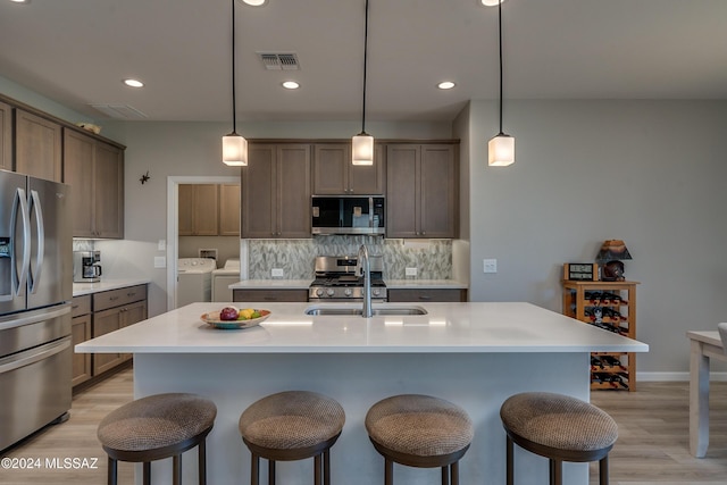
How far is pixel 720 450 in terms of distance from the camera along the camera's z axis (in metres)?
2.46

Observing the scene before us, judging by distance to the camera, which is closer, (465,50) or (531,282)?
(465,50)

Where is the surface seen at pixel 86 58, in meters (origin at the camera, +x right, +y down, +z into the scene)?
(-2.04, -1.36, 2.84)

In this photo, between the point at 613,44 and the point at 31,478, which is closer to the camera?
the point at 31,478

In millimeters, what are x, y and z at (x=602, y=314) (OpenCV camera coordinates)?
(2180, 653, 3514)

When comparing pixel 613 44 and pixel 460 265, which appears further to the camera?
pixel 460 265

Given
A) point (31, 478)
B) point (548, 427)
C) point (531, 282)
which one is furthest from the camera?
point (531, 282)

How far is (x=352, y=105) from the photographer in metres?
3.81

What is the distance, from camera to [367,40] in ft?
8.56

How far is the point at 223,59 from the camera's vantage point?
287 centimetres

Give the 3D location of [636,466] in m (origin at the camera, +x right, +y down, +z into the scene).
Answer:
(1.61, 1.32, 2.27)

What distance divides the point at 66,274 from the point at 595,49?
4.18 m

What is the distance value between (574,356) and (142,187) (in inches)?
177

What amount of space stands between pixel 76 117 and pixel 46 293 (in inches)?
90.6

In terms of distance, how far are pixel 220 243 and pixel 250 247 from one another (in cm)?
193

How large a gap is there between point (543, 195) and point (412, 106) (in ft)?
5.05

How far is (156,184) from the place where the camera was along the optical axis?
4.38m

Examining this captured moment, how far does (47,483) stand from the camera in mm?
2127

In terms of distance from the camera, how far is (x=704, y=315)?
3652 mm

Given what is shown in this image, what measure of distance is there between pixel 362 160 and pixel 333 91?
1.52 meters

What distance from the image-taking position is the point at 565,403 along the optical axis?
1.55 meters

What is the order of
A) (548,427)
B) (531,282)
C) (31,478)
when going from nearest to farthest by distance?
(548,427) → (31,478) → (531,282)

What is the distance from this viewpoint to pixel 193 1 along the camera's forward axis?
2195 millimetres
